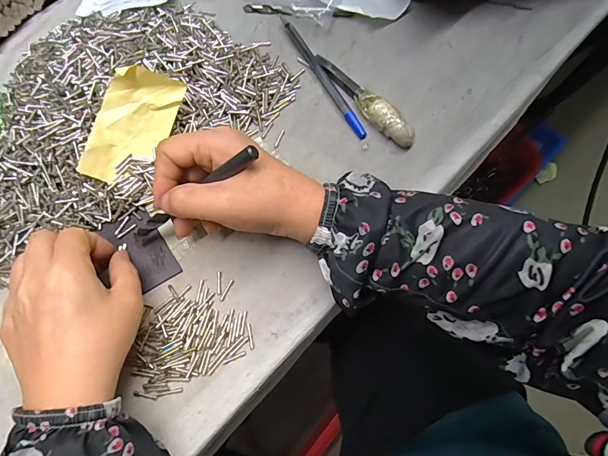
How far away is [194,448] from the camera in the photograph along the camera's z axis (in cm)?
23.9

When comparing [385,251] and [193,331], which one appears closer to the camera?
[385,251]

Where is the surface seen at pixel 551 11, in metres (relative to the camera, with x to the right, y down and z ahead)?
(0.219, -0.192, 0.338)

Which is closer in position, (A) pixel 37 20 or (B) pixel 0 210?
(B) pixel 0 210

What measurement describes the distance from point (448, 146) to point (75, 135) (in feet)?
0.986

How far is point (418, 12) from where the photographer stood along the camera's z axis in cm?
34.1

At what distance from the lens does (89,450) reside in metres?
0.184

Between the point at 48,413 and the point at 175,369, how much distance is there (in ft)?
0.262

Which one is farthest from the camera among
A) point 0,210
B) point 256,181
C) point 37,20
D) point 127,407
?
point 37,20

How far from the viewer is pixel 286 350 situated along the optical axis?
0.258m

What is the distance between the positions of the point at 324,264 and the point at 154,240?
0.445 ft

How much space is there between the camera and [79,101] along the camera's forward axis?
28.8cm

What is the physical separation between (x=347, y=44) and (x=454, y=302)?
24.0cm

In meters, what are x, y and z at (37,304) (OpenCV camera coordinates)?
(-0.154, 0.044, 0.204)

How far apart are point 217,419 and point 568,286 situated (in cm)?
23.0

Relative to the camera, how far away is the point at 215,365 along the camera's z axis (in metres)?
0.254

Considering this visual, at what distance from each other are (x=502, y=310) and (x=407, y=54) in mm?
229

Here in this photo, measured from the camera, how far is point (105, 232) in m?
0.282

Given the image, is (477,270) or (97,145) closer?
(477,270)

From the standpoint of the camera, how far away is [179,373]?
25.1 cm

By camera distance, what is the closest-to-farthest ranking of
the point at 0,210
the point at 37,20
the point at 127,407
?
the point at 127,407
the point at 0,210
the point at 37,20

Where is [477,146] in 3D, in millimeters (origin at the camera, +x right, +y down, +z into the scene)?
(141, -66, 308)

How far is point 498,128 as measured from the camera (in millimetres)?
314
